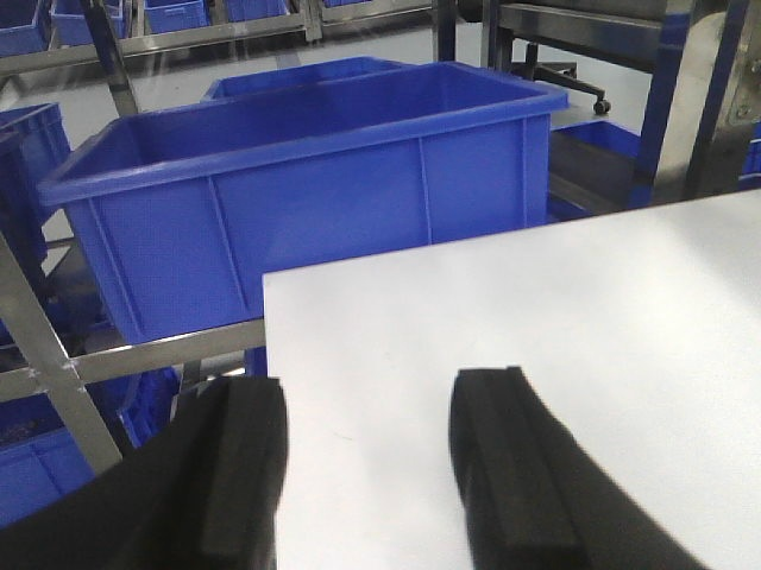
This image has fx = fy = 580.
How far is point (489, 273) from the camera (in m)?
0.520
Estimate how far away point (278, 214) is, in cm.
53.6
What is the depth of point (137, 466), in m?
0.084
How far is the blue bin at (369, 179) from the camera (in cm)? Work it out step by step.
Real size ≈ 43.6 cm
Edges: (80, 241), (548, 142)
Apparent size = √((548 - 80)² + (241 - 142)²) = 478 px
Distance = focal length · real size / apparent size = 580 · 43.6 / 478 = 52.9 cm
